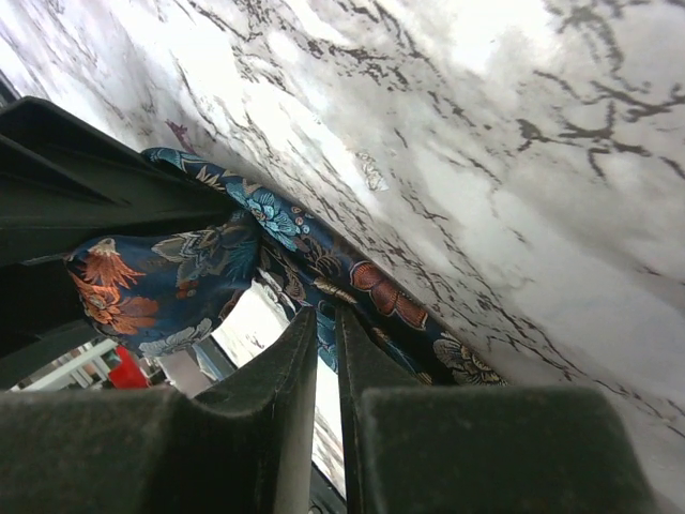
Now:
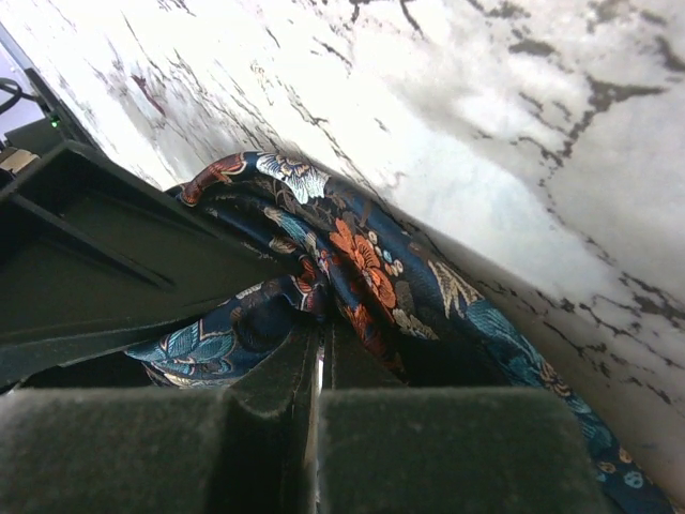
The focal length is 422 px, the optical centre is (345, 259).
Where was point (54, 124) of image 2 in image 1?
hidden
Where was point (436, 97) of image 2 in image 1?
[601, 231]
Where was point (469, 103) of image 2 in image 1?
[642, 244]
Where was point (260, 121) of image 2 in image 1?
[350, 200]
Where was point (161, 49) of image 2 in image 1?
[224, 108]
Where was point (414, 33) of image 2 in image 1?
[595, 178]
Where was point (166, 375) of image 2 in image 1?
hidden
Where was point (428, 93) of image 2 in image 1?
[593, 226]
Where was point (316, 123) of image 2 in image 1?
[430, 218]
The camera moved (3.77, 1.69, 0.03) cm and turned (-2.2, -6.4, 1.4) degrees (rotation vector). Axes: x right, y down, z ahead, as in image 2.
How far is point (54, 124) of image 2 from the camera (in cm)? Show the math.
Same point in image 1: hidden, so can't triangulate
Depth by eye ≈ 48.2 cm
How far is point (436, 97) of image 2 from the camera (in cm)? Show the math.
Same point in image 1: (601, 231)
Lens distortion: small
Corrected for the turn = (601, 231) rotated by (2.2, 6.4, -1.4) degrees = (671, 204)
Parallax in x = 671 - 436 = 235 px
Pixels from centre = 671 - 345 = 326 px
Depth = (focal length · move right - pixels from centre · move ahead) / parallax = (422 · 3.77 - 326 · 0.03) / 235 = (1590.94 - 9.78) / 235 = 1581.16 / 235 = 6.7 cm
